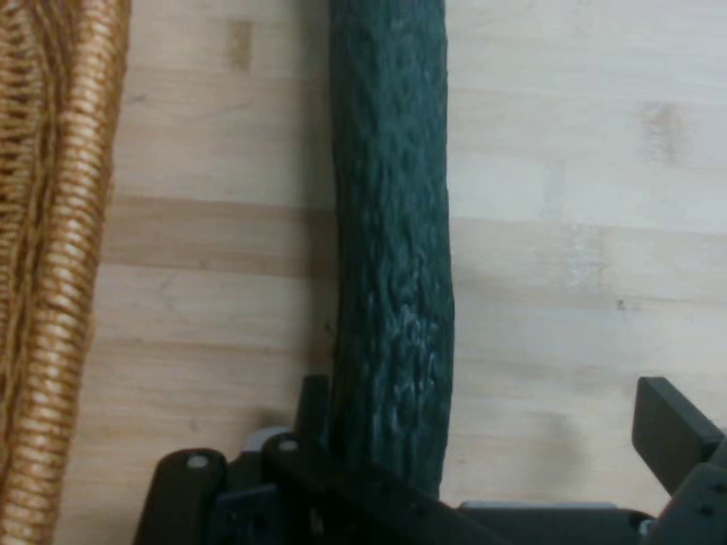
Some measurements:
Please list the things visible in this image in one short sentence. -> A dark green cucumber, part of a woven basket, a light wooden surface and black gripper fingers are visible.
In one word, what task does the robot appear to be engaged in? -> Grasping
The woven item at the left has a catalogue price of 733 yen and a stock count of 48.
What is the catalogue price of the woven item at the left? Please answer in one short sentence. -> The catalogue price of the woven item is 733 yen.
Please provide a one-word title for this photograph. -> Cucumber
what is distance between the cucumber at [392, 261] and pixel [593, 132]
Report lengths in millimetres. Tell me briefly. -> I get 117 millimetres.
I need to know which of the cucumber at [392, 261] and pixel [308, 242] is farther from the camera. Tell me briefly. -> Pixel [308, 242] is farther.
